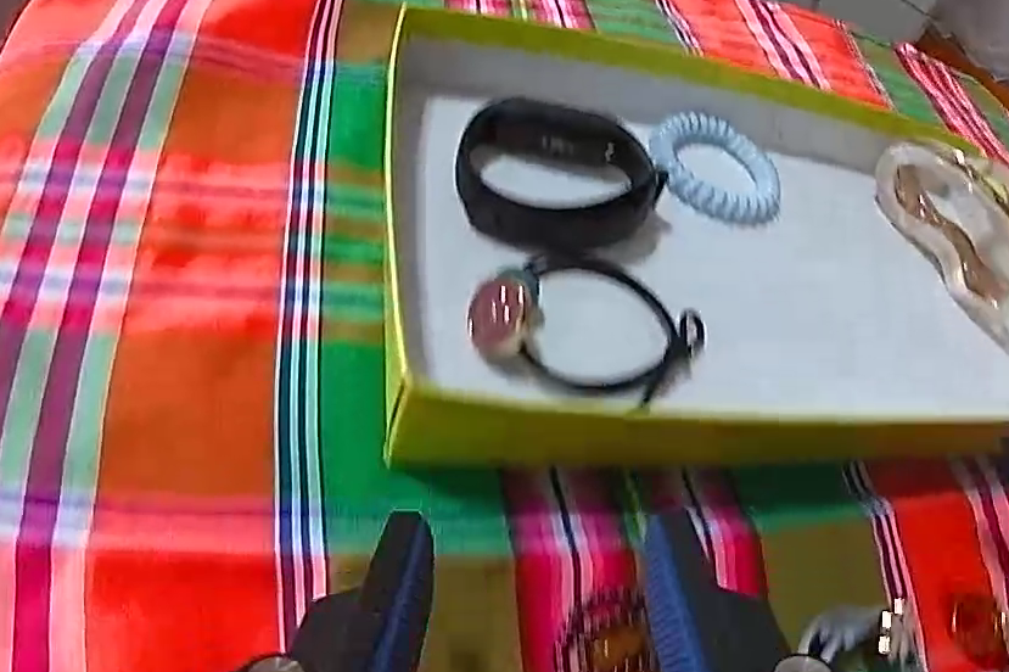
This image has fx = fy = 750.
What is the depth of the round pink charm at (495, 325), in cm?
18.8
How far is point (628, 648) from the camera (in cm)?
15.9
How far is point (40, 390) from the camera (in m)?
0.15
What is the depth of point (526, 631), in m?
0.15
